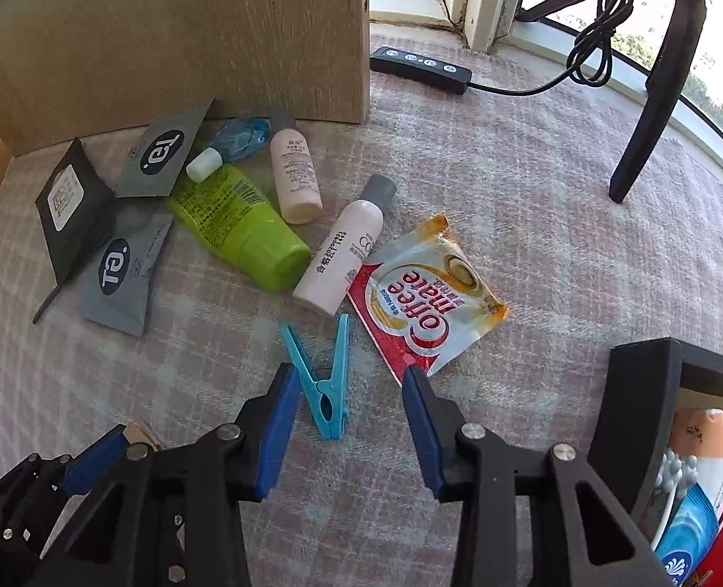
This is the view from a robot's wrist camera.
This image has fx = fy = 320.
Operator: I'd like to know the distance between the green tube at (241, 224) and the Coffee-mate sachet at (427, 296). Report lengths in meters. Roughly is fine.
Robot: 0.09 meters
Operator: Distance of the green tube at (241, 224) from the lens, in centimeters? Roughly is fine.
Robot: 13 centimeters
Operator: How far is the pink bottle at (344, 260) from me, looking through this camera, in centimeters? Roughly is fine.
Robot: 13 centimeters
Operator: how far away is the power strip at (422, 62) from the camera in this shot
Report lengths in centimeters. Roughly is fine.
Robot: 16 centimeters
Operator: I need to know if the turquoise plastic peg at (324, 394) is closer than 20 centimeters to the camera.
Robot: Yes
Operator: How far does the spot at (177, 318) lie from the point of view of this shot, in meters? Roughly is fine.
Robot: 0.15 meters
